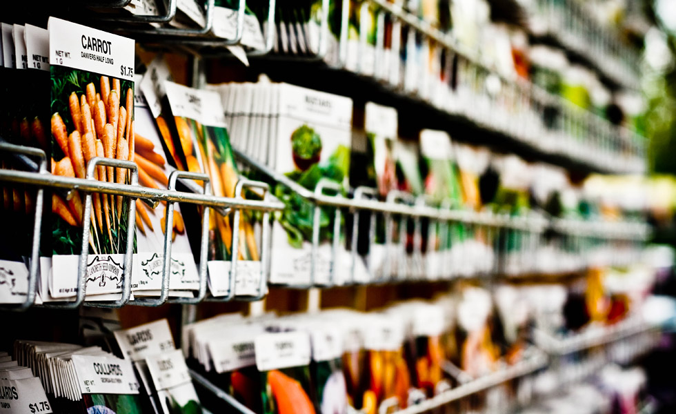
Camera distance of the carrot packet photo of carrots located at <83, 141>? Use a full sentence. Looking through the camera, the carrot packet photo of carrots located at <83, 141> is about 0.574 meters away.
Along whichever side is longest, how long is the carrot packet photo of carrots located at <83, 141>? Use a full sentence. Along its longest axis, the carrot packet photo of carrots located at <83, 141> measures 0.145 meters.
